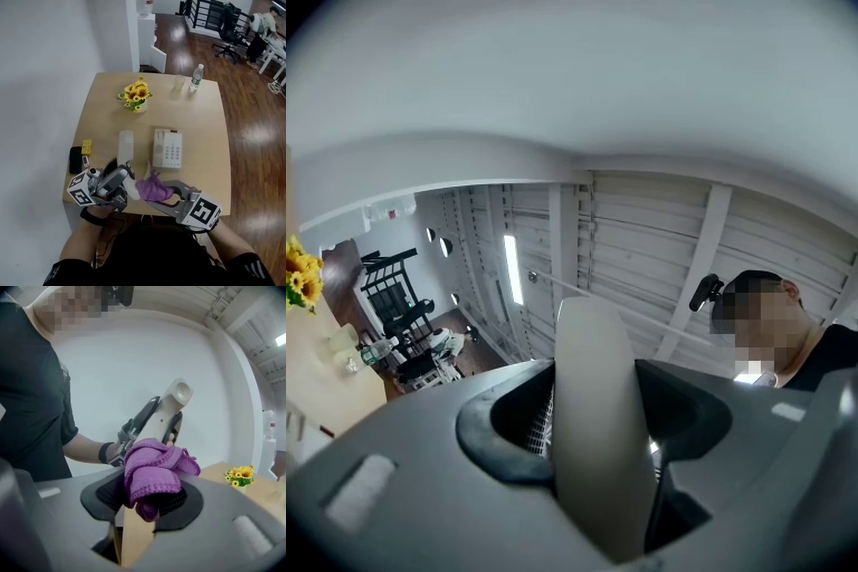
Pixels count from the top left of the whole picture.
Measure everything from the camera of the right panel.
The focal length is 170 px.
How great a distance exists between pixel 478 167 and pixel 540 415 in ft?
4.223

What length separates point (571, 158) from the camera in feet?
4.573

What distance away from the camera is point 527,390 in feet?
0.222

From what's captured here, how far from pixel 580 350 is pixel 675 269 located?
1907mm

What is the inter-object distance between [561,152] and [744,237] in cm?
182.1

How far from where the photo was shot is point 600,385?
8.1 cm

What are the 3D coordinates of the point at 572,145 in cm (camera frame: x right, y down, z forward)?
(-2.1, -104.1, 103.6)

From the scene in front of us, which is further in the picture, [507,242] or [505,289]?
[505,289]

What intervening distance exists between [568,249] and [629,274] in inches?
33.78

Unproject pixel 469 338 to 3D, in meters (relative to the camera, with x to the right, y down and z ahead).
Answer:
(-1.901, 0.958, 2.869)

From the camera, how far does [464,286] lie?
5262 mm

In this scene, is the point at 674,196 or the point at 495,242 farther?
the point at 495,242

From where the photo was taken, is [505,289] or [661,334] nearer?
[661,334]

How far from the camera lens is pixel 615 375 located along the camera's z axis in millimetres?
84

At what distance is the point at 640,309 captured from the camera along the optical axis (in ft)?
6.902

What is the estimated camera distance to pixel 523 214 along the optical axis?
290.0 centimetres

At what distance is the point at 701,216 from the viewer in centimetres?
126.0

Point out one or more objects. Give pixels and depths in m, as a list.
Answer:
- handset (593, 358): 0.090 m
